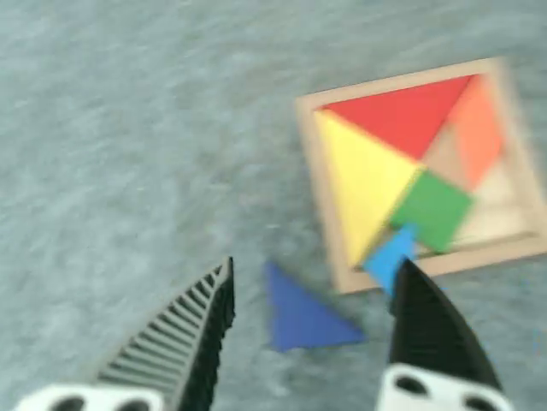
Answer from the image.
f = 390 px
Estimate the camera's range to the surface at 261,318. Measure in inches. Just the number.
8.0

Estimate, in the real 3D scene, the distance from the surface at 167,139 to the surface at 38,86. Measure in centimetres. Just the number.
8.7

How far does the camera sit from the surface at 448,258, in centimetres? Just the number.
20.8

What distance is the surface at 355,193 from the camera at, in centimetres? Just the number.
21.1

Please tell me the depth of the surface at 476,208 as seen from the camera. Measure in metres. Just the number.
0.209

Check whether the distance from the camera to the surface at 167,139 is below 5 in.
nope

